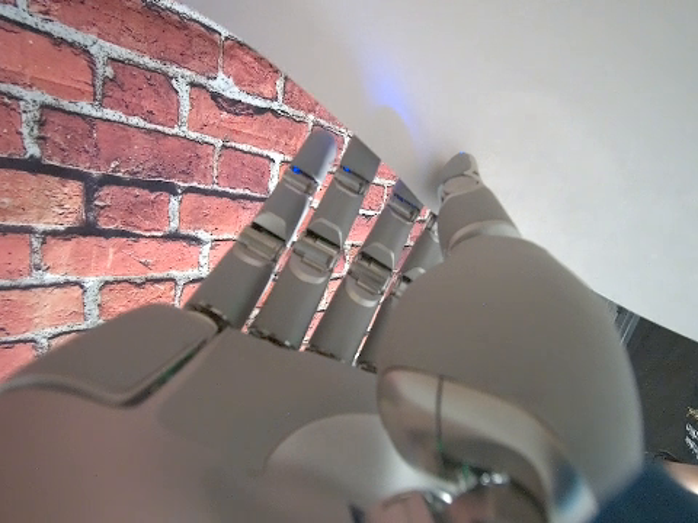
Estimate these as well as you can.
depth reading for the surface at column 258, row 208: 58 cm
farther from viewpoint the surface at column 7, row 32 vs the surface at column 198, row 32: The surface at column 198, row 32
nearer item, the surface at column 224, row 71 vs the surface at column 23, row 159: The surface at column 23, row 159
